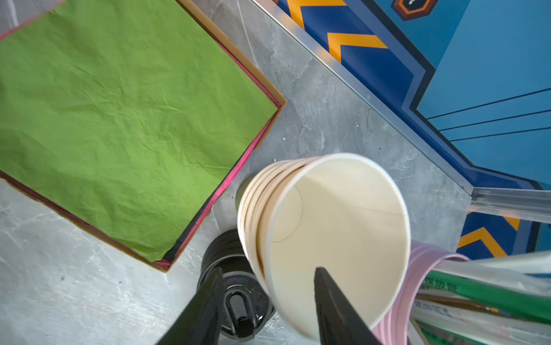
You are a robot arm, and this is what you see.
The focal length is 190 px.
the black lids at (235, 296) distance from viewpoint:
7.6 inches
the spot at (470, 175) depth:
17.1 inches
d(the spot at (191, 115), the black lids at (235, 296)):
6.9 inches
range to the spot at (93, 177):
6.8 inches
